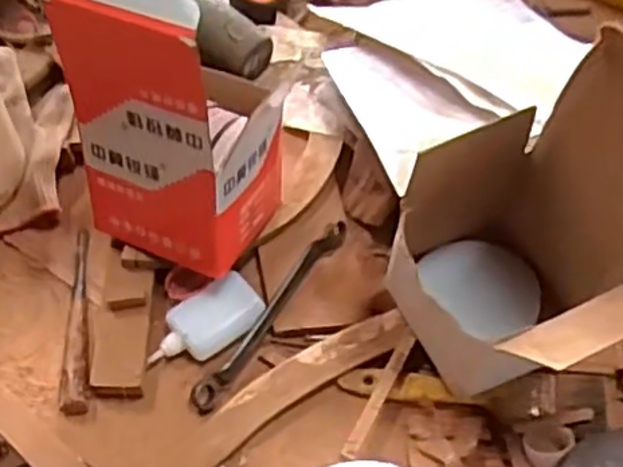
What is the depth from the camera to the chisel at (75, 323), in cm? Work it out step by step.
Edges: (78, 232), (77, 415)
True size parallel to the image plane ≈ 15.2 cm
Size in the image = √((78 - 77)² + (415 - 232)²) = 183 px
Focal length ≈ 770 px
Depth = focal length · true size / size in the image = 770 · 15.2 / 183 = 64.0 cm
